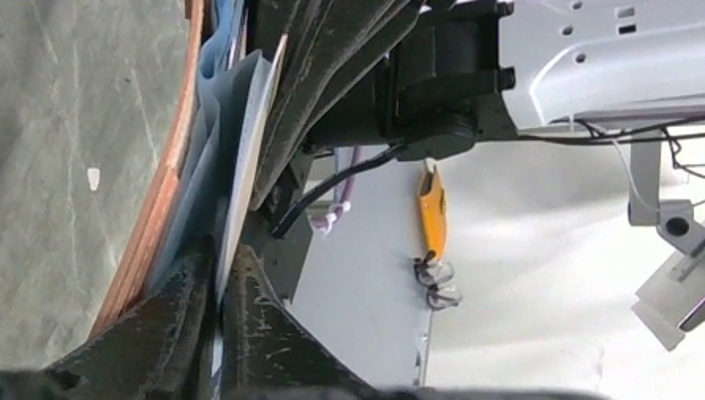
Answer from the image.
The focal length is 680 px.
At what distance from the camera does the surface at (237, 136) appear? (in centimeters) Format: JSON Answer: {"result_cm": 13.5}
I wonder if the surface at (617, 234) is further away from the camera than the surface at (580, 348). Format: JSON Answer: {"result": false}
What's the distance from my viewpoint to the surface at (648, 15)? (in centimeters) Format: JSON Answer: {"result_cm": 37.9}
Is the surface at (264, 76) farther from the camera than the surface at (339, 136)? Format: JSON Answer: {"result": false}
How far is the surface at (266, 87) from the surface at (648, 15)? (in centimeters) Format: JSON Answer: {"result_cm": 30.4}
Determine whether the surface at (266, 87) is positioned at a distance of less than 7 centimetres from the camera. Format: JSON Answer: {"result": false}
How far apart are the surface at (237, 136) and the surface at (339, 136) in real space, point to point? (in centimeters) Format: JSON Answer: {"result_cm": 32.6}
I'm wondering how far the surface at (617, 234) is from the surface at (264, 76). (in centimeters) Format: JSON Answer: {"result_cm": 119.3}
